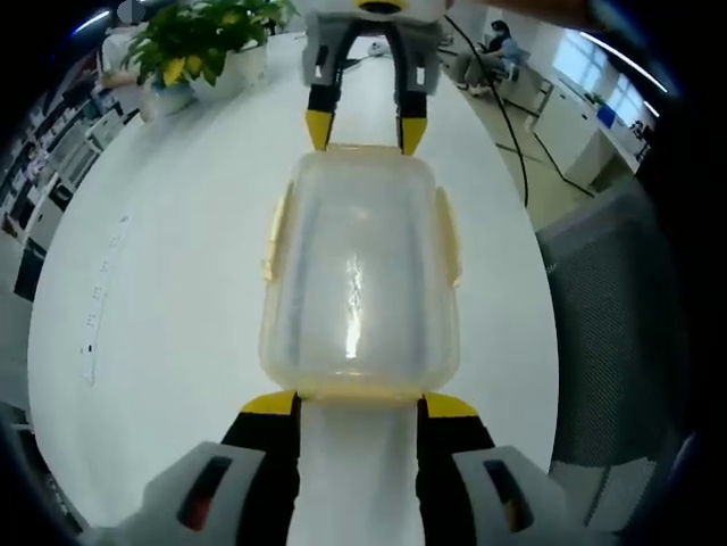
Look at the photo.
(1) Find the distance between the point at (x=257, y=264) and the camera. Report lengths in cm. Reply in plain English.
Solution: The camera is separated from the point at (x=257, y=264) by 21.2 centimetres.
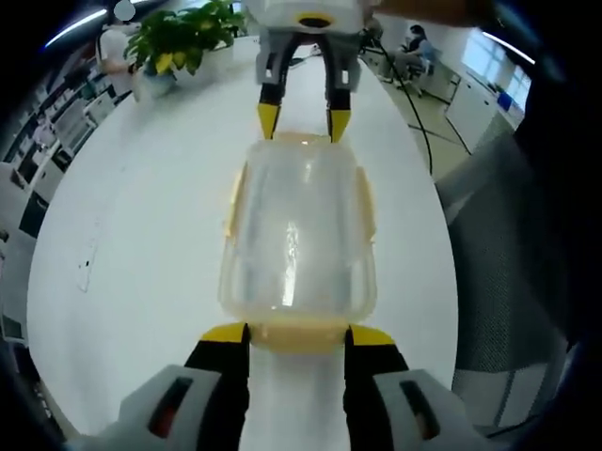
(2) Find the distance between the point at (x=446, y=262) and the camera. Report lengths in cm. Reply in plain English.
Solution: The camera is separated from the point at (x=446, y=262) by 21.3 centimetres.
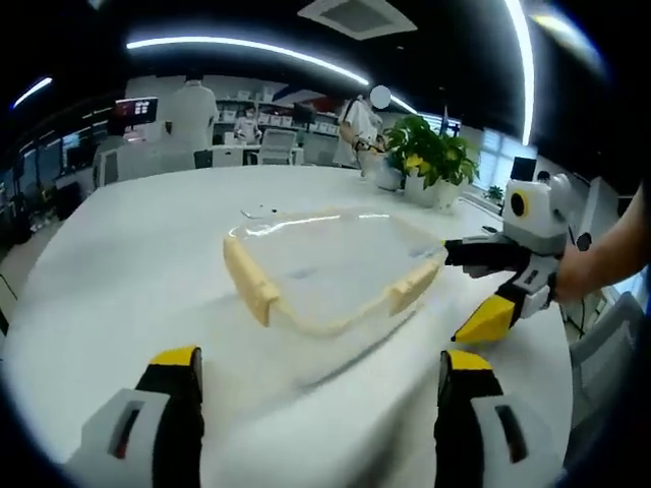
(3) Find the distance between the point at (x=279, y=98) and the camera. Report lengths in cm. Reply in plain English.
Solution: The camera is separated from the point at (x=279, y=98) by 440.7 centimetres.
